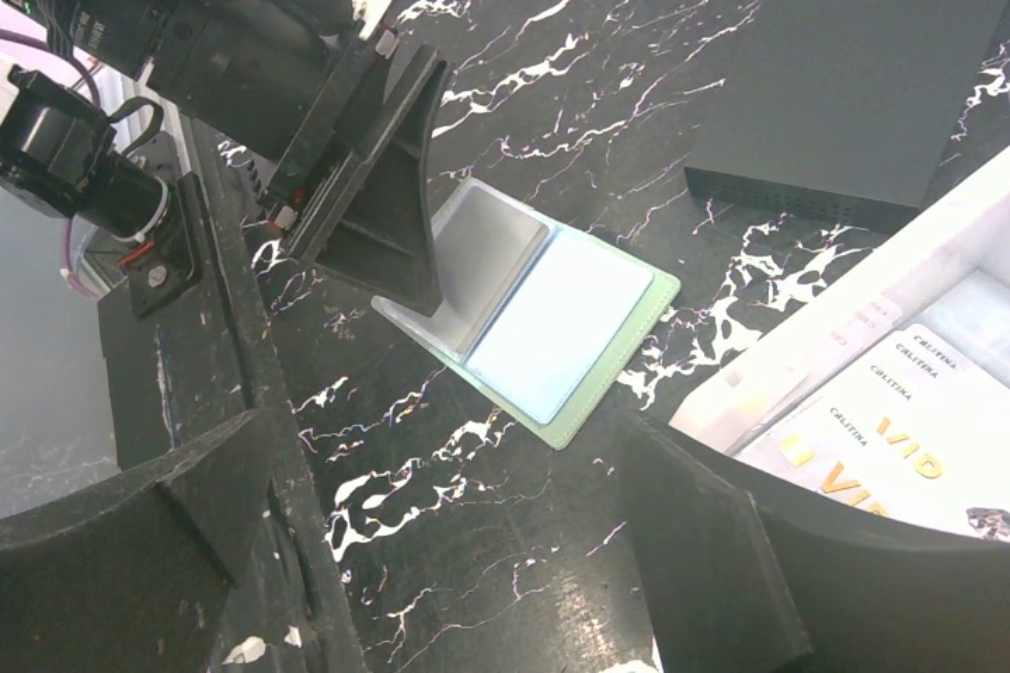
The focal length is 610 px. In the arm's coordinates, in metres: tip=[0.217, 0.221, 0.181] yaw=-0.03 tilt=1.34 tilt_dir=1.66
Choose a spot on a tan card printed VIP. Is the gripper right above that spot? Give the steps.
Tan card printed VIP: at (885, 433)
Going straight down, the gripper lands at: (582, 515)
Offset right in the image ≈ 0.127 m
Offset up in the image ≈ 0.021 m
Image right, in the arm's axes = (cos(yaw), sin(yaw)) = (cos(-0.03), sin(-0.03)) = (1.000, -0.030)
Image up, in the arm's axes = (-sin(yaw), cos(yaw)) = (0.030, 1.000)
Move = offset right · image right + offset up · image up = 0.127 · (1.000, -0.030) + 0.021 · (0.030, 1.000) = (0.128, 0.017) m
Goal = tip + move = (0.217, 0.221) + (0.128, 0.017) = (0.345, 0.238) m
Distance to move = √(0.128² + 0.017²) = 0.129 m
Lined up (within 0.02 m)? 0.129 ≥ 0.02, so no
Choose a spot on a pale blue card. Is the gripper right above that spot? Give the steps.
Pale blue card: at (996, 320)
Going straight down, the gripper lands at: (582, 515)
Offset right in the image ≈ 0.175 m
Offset up in the image ≈ 0.060 m
Image right, in the arm's axes = (cos(yaw), sin(yaw)) = (cos(-0.03), sin(-0.03)) = (1.000, -0.030)
Image up, in the arm's axes = (-sin(yaw), cos(yaw)) = (0.030, 1.000)
Move = offset right · image right + offset up · image up = 0.175 · (1.000, -0.030) + 0.060 · (0.030, 1.000) = (0.177, 0.055) m
Goal = tip + move = (0.217, 0.221) + (0.177, 0.055) = (0.394, 0.276) m
Distance to move = √(0.177² + 0.055²) = 0.185 m
Lined up (within 0.02 m)? 0.185 ≥ 0.02, so no
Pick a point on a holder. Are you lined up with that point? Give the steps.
Holder: at (542, 316)
Going straight down, the gripper lands at: (582, 515)
Offset right in the image ≈ -0.009 m
Offset up in the image ≈ 0.105 m
Image right, in the arm's axes = (cos(yaw), sin(yaw)) = (cos(-0.03), sin(-0.03)) = (1.000, -0.030)
Image up, in the arm's axes = (-sin(yaw), cos(yaw)) = (0.030, 1.000)
Move = offset right · image right + offset up · image up = -0.009 · (1.000, -0.030) + 0.105 · (0.030, 1.000) = (-0.006, 0.105) m
Goal = tip + move = (0.217, 0.221) + (-0.006, 0.105) = (0.211, 0.326) m
Distance to move = √((-0.006)² + 0.105²) = 0.105 m
Lined up (within 0.02 m)? 0.105 ≥ 0.02, so no
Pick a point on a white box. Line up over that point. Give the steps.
White box: at (821, 337)
Going straight down, the gripper lands at: (582, 515)
Offset right in the image ≈ 0.104 m
Offset up in the image ≈ 0.039 m
Image right, in the arm's axes = (cos(yaw), sin(yaw)) = (cos(-0.03), sin(-0.03)) = (1.000, -0.030)
Image up, in the arm's axes = (-sin(yaw), cos(yaw)) = (0.030, 1.000)
Move = offset right · image right + offset up · image up = 0.104 · (1.000, -0.030) + 0.039 · (0.030, 1.000) = (0.105, 0.036) m
Goal = tip + move = (0.217, 0.221) + (0.105, 0.036) = (0.322, 0.257) m
Distance to move = √(0.105² + 0.036²) = 0.111 m
Lined up to begin with (within 0.02 m)? 0.111 ≥ 0.02, so no
